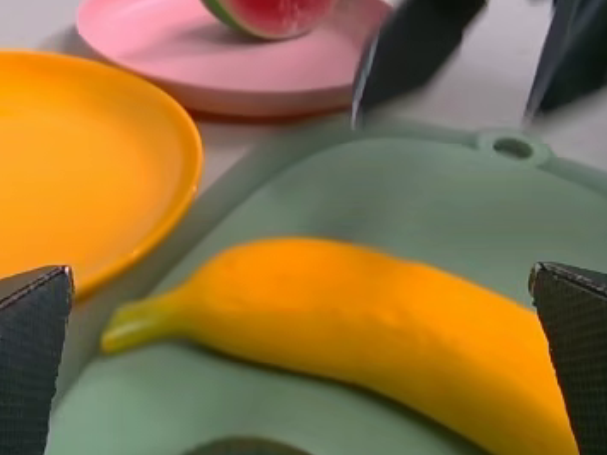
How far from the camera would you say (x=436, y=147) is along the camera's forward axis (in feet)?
0.99

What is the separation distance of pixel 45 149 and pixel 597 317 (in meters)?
0.25

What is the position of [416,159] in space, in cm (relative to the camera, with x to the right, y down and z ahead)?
(4.7, -2.9, 29.3)

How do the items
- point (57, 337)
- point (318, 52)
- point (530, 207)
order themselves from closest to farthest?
point (57, 337), point (530, 207), point (318, 52)

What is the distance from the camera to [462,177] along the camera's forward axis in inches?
11.26

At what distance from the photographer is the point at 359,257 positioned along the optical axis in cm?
18.7

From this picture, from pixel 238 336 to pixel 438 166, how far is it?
142 mm

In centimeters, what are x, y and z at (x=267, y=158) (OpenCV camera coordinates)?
(-1.6, -2.9, 28.7)

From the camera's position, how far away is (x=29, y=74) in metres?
0.31

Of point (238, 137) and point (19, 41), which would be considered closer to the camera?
point (238, 137)

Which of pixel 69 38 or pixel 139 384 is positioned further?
pixel 69 38

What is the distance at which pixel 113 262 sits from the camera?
20.6 centimetres

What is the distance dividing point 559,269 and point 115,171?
0.20 meters

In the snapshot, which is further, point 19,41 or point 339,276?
point 19,41

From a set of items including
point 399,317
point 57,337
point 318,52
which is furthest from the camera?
point 318,52

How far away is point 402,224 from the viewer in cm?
25.4

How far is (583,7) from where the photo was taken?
156 mm

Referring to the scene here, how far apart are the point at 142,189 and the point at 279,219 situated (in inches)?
2.11

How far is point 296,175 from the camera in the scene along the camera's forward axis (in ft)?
0.91

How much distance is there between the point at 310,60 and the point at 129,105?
0.12m

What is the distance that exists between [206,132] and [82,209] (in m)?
0.08

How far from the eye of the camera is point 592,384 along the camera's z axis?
0.09 metres

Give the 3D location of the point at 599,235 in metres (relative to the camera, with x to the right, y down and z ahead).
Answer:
(0.109, 0.003, 0.260)
